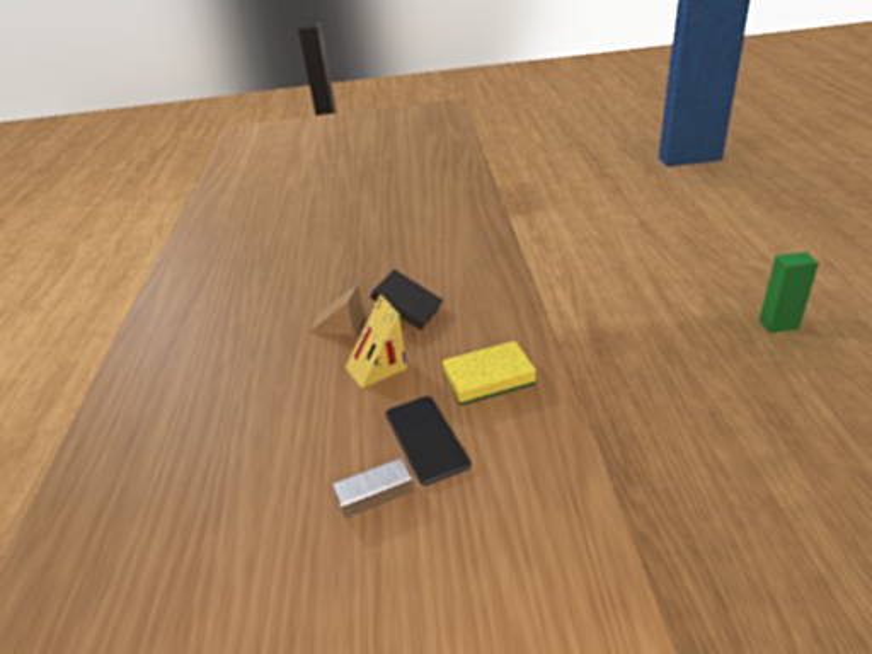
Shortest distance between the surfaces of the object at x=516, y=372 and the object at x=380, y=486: 131 mm
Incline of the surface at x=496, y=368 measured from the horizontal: 0°
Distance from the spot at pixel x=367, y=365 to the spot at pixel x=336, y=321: 127 mm
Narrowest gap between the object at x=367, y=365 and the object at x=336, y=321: 65 mm
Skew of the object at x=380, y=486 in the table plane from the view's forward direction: 71°
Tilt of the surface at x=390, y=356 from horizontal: 90°
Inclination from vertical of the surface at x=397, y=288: 64°
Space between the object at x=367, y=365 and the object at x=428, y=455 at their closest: 67 mm
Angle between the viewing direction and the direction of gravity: 54°
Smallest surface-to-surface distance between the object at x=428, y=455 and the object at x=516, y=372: 29 mm
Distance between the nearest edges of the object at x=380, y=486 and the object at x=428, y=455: 11 mm
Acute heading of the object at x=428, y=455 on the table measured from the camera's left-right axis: 68°
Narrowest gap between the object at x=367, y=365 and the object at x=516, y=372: 58 mm
